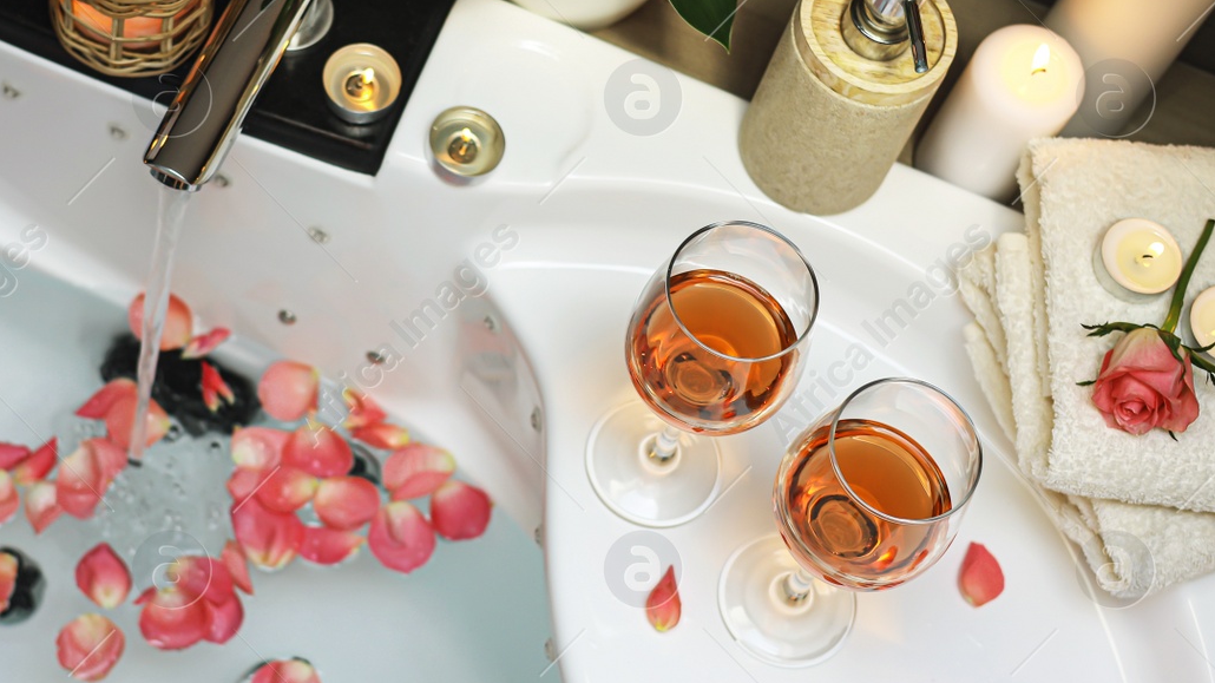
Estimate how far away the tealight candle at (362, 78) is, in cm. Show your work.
Endpoints: (362, 43), (362, 123)
True span ≈ 5.1 cm
Span in the image = 123 - 43 = 80 px
Focal length ≈ 1380 px
Distance = focal length · true span / span in the image = 1380 · 5.1 / 80 = 88.0 cm
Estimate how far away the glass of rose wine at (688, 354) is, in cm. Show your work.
Endpoints: (754, 222), (650, 525)
True span ≈ 17.9 cm
Span in the image = √((754 - 650)² + (525 - 222)²) = 320 px
Distance = focal length · true span / span in the image = 1380 · 17.9 / 320 = 77.2 cm
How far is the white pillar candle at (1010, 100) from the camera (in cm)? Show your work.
Endpoints: (1053, 31), (959, 185)
True span ≈ 10.9 cm
Span in the image = √((1053 - 959)² + (185 - 31)²) = 180 px
Distance = focal length · true span / span in the image = 1380 · 10.9 / 180 = 83.6 cm
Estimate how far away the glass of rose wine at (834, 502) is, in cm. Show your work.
Endpoints: (724, 619), (967, 416)
True span ≈ 17.0 cm
Span in the image = √((967 - 724)² + (619 - 416)²) = 317 px
Distance = focal length · true span / span in the image = 1380 · 17.0 / 317 = 74.0 cm
